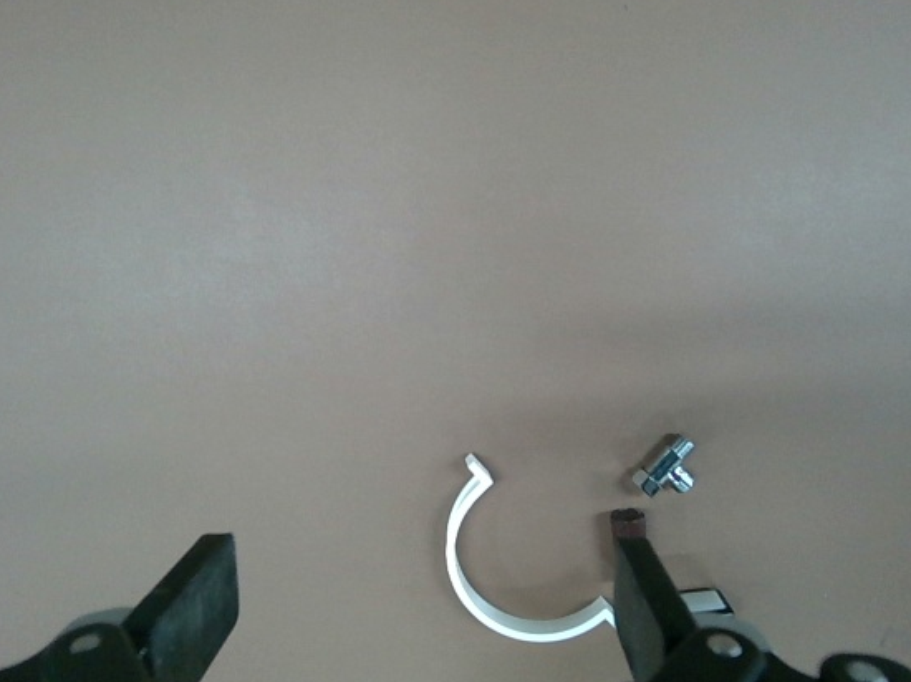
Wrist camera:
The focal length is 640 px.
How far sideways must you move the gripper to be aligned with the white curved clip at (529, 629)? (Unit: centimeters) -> 7 to the right
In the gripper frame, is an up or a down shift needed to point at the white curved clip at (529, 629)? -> down
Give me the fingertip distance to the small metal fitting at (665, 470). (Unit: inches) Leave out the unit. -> 17
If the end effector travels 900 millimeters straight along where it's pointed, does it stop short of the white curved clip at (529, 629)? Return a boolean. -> false
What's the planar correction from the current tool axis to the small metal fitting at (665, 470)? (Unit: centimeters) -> 18 to the right, 9 down
